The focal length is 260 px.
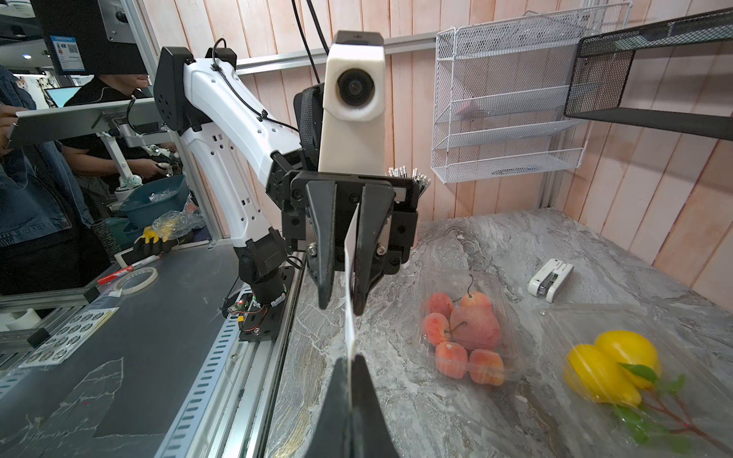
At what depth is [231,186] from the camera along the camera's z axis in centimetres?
43.0

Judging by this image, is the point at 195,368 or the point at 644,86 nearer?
the point at 195,368

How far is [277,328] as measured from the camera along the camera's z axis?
0.475 metres

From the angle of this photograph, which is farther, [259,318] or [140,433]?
[259,318]

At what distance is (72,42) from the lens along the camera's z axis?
2.013ft

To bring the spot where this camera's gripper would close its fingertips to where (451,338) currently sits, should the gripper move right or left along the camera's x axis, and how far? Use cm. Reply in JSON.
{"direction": "right", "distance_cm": 14.6}

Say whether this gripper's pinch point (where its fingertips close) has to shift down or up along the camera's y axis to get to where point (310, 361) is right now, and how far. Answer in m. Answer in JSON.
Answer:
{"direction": "down", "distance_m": 0.156}

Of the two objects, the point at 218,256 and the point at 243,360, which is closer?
the point at 243,360

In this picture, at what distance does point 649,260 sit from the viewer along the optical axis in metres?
0.535

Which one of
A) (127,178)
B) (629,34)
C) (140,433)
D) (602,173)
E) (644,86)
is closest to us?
(140,433)

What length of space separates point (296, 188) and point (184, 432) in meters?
0.385

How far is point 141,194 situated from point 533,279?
1133mm

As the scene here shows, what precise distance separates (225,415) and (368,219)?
382 millimetres

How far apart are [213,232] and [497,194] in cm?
88.9

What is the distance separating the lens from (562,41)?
53.7 centimetres

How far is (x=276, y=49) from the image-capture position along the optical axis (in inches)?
25.41

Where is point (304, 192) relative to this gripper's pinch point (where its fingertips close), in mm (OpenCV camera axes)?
(-33, -72, 82)

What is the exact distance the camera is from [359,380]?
0.259 feet

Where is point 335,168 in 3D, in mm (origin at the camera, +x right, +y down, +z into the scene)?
(-13, -41, 196)

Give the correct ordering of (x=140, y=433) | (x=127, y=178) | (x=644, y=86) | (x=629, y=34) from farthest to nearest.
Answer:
1. (x=127, y=178)
2. (x=644, y=86)
3. (x=629, y=34)
4. (x=140, y=433)

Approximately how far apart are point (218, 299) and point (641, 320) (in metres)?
0.772

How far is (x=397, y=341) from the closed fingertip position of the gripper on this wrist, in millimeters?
368

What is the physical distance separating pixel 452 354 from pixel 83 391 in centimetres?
59.3

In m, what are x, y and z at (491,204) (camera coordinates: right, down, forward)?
(0.434, -0.061, 0.796)

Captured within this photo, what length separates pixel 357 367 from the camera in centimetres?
8.5

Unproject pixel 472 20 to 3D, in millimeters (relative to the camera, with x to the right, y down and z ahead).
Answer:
(292, -460, 616)

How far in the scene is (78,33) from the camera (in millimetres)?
617
